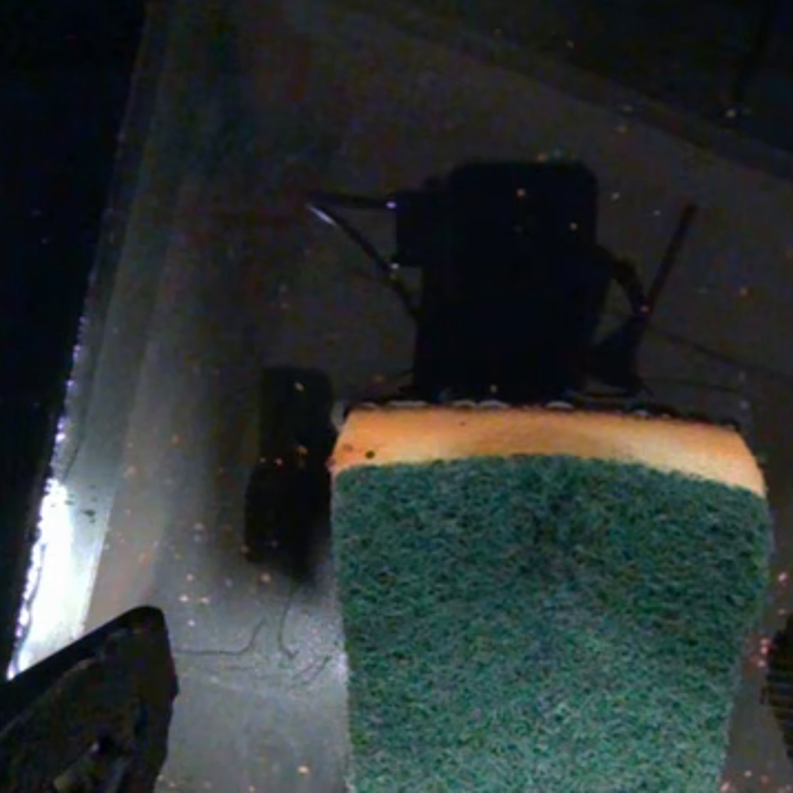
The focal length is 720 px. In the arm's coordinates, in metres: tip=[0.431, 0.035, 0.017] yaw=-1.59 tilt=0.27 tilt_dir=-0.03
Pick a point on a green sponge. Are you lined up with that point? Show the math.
Green sponge: at (552, 579)
Going straight down, the gripper lands at: (464, 650)
Error right in the picture ≈ 0.011 m
Error up in the picture ≈ 0.012 m
Picture right, in the arm's axes = (cos(yaw), sin(yaw)) = (cos(-1.59), sin(-1.59)) = (-0.019, -1.000)
Picture up, in the arm's axes = (-sin(yaw), cos(yaw)) = (1.000, -0.019)
Move = error right · picture right + error up · picture up = 0.011 · (-0.019, -1.000) + 0.012 · (1.000, -0.019) = (0.012, -0.011) m
Target = tip + move = (0.431, 0.035) + (0.012, -0.011) = (0.443, 0.024) m
Length of the move = √(0.012² + (-0.011)²) = 0.016 m
Lined up (within 0.02 m)? 0.016 < 0.02, so yes
